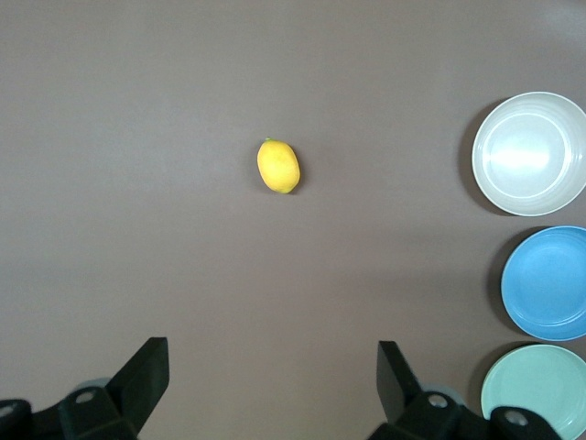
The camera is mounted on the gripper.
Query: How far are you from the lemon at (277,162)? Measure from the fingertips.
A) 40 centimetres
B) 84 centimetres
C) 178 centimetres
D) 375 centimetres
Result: A
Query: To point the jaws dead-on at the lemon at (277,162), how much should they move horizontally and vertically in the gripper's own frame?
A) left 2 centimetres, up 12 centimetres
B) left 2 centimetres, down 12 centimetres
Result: A
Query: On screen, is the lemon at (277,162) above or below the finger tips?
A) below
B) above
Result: B
